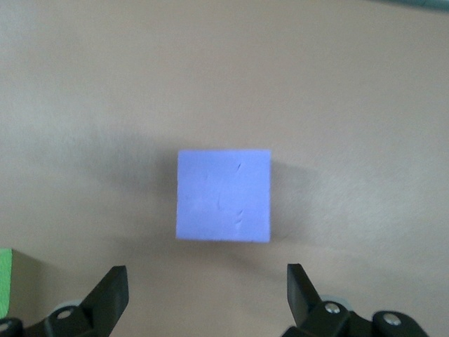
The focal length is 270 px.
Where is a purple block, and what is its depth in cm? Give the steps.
Location: (223, 185)
Opposite edges: (178, 195), (270, 195)
Apparent size = 270 - 178 = 92 px
Real size ~ 6.2 cm
Depth = focal length * real size / apparent size = 270 * 6.2 / 92 = 18.2 cm
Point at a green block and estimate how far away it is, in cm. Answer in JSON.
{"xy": [5, 253], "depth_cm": 25.2}
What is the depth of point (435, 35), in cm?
22.9
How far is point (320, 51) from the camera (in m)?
0.237
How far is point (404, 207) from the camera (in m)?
0.224
